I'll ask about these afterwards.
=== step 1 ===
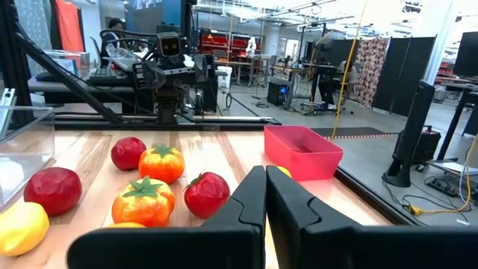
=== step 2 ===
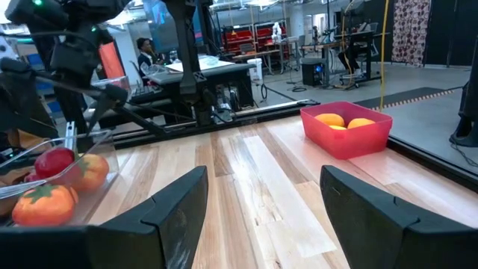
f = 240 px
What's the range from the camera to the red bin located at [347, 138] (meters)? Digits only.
0.46
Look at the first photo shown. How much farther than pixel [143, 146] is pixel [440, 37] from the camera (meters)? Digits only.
3.71
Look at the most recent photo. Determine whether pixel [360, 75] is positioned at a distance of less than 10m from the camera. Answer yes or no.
yes
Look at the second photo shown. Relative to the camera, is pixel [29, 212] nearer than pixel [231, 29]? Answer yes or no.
yes
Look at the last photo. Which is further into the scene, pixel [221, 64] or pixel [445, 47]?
pixel [445, 47]
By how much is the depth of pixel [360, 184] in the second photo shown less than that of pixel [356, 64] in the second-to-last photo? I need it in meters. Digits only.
5.54
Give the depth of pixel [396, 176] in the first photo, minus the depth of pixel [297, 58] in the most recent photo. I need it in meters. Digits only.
-2.69
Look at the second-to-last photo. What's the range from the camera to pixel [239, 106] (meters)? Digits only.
4.73
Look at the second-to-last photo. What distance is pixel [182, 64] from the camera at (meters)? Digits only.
0.57
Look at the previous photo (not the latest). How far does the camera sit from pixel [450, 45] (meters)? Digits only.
4.48
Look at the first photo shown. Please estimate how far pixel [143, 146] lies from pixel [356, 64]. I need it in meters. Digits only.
6.11
